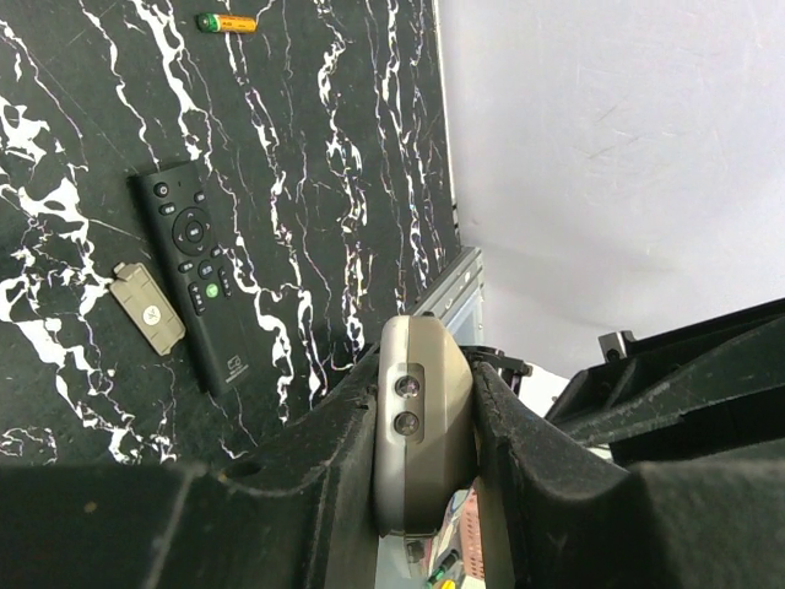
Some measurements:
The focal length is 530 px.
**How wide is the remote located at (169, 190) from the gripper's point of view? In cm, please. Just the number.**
4.1

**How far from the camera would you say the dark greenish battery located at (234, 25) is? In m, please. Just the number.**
0.345

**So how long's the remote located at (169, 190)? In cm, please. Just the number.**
14.7

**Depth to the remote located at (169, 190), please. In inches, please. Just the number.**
12.0

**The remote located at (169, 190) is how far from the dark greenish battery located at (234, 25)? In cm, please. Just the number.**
12.6

